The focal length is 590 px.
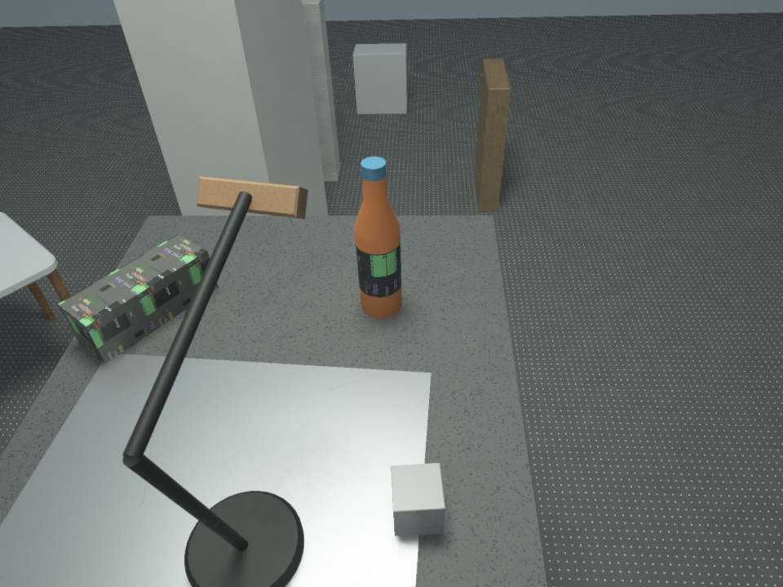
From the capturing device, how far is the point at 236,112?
1.39 m

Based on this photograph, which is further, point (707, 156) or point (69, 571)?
point (707, 156)

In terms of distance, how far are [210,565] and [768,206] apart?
9.009 feet

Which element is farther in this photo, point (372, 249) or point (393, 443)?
point (372, 249)

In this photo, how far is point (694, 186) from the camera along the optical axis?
2.69 metres

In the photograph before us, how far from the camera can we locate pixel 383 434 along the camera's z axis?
2.281 ft

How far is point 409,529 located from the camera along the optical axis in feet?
1.95

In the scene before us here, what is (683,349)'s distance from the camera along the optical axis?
1.95 metres

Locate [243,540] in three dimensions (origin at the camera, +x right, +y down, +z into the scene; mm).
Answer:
(-142, 237, 569)

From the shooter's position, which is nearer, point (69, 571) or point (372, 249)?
point (69, 571)

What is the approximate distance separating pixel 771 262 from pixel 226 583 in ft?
7.81

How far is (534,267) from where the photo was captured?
2291mm

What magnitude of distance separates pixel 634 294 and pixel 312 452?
1.78 m

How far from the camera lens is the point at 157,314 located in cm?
82.7

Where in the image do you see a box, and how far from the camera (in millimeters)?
(136,297), 789 millimeters

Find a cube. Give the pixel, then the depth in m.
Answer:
(418, 499), 0.578 m

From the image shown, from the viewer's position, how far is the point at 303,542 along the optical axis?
587mm

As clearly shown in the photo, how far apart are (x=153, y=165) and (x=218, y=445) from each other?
2.63m

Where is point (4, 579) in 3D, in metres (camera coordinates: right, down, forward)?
(-0.380, 0.281, 0.583)
